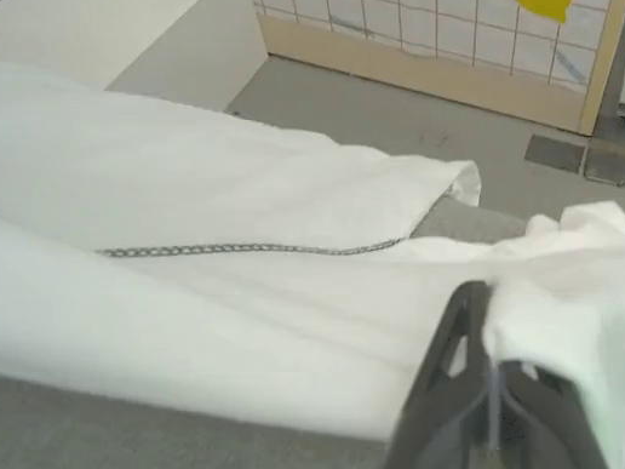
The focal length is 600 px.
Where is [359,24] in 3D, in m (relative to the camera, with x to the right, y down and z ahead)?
(0.062, -0.272, 0.793)

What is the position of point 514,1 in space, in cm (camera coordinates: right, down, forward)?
(22.5, -26.4, 64.9)

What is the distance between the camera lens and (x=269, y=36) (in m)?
0.896

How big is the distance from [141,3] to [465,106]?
41.5 centimetres

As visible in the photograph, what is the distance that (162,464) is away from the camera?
193 mm

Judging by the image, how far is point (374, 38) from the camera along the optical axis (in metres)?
0.794

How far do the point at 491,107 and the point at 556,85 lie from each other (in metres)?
0.103

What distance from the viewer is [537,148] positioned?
742mm

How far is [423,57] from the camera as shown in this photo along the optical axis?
77.8cm

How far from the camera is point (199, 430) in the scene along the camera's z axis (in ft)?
0.647

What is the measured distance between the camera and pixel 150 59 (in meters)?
0.731

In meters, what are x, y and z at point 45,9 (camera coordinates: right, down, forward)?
(-0.303, -0.264, 0.796)

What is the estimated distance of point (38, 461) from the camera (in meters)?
0.200

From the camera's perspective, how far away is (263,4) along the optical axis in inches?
33.43
